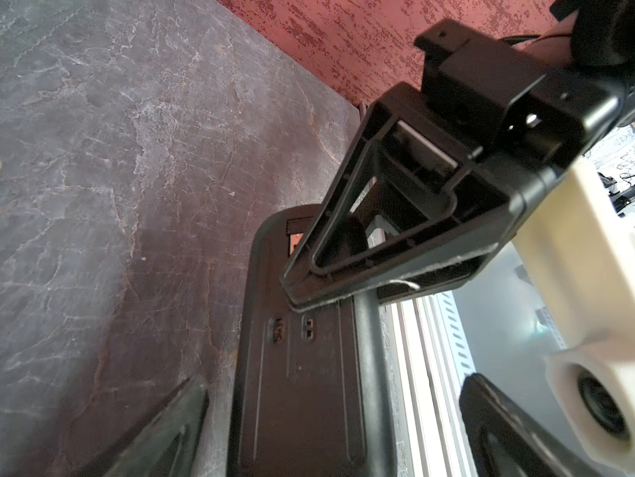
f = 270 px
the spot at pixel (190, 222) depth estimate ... 21.9 cm
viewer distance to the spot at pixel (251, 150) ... 30.7 cm
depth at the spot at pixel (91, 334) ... 15.2 cm
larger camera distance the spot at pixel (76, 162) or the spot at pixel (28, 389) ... the spot at pixel (76, 162)
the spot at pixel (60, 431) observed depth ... 12.9 cm
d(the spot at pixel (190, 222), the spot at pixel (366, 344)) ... 17.8 cm
